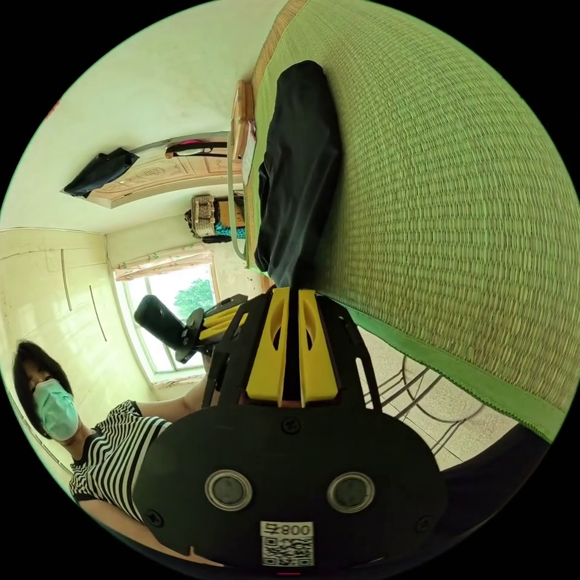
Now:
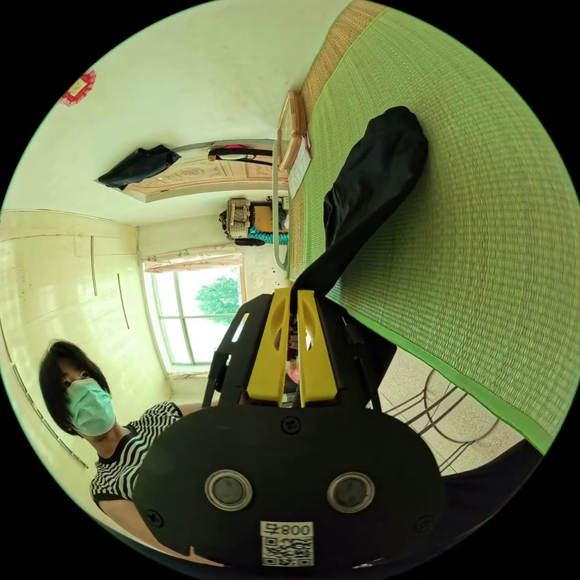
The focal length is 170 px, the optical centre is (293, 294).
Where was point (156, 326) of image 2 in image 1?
[134, 336]
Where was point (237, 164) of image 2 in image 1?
[196, 159]
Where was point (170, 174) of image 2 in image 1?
[131, 176]
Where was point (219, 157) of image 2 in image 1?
[176, 153]
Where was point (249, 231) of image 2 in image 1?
[215, 228]
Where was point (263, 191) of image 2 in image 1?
[226, 186]
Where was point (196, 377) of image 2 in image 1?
[180, 384]
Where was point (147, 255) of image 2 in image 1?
[116, 263]
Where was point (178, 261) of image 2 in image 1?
[148, 266]
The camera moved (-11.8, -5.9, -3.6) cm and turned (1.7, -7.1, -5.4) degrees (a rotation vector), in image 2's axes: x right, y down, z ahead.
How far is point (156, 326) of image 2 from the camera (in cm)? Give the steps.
In image 1: (134, 336)
Lens distortion: too large to triangulate
Estimated depth: about 377.2 cm
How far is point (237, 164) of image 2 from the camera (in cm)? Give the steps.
In image 1: (196, 159)
Lens distortion: too large to triangulate
Estimated depth: about 153.9 cm
